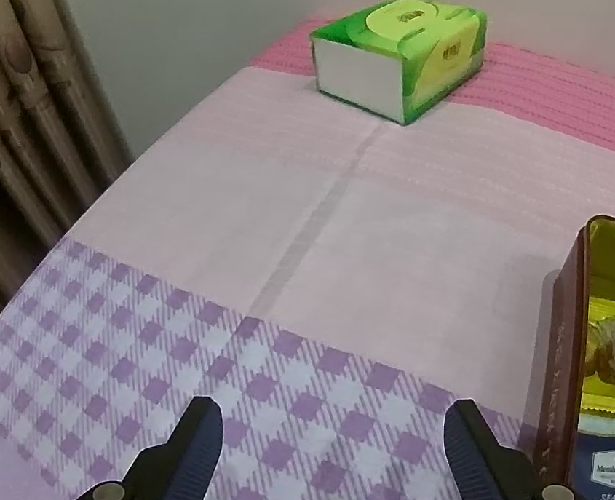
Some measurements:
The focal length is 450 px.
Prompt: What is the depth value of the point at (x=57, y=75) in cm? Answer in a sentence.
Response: The scene depth at the point at (x=57, y=75) is 72.5 cm.

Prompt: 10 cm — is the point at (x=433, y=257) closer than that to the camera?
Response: no

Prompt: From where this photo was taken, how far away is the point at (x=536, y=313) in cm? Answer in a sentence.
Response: The depth of the point at (x=536, y=313) is 21.1 cm.

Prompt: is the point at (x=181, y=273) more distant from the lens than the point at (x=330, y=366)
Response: yes

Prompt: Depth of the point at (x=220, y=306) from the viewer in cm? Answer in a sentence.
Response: Relative to the camera, the point at (x=220, y=306) sits at a depth of 24.0 cm.

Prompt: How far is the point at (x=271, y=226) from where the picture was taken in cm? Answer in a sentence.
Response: The estimated depth of the point at (x=271, y=226) from the camera is 27.4 cm.

